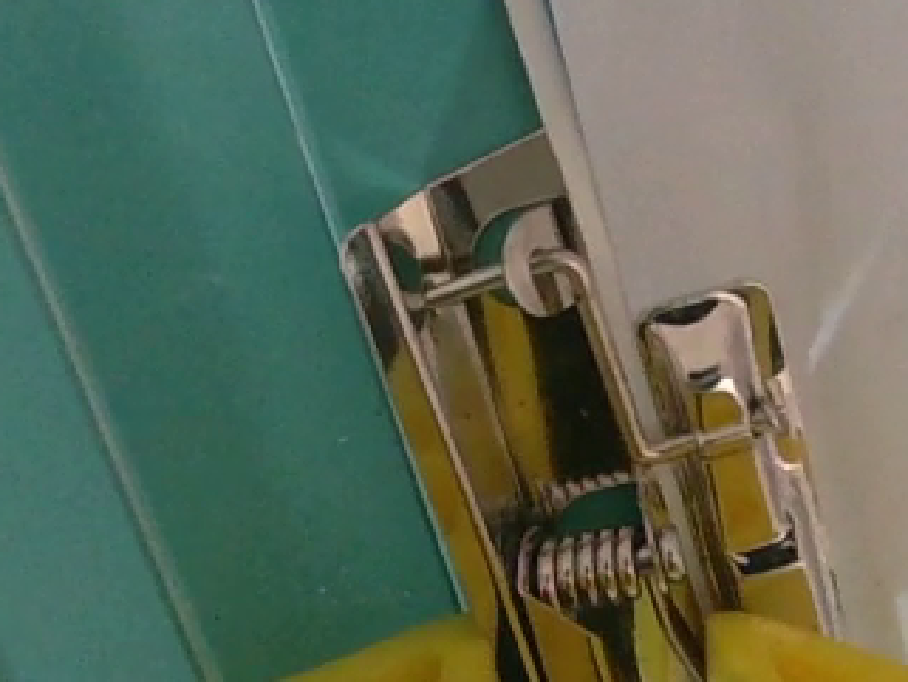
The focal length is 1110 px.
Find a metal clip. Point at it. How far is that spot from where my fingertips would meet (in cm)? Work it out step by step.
Where the fingertips would meet: at (624, 664), depth ≈ 9.3 cm
Metal clip: at (603, 524), depth ≈ 8.1 cm
Forward = object depth − fingertip depth = 8.1 − 9.3 = -1.2 cm
Right of the fingertips ≈ -0.2 cm
Down from the fingertips ≈ -1.5 cm
Straight-line distance = √(forward² + right² + down²) = √((-1.2)² + (-0.2)² + (-1.5)²) = 1.9 cm
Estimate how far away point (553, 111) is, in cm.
7.7
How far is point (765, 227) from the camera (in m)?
0.081
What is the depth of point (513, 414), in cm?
8.0
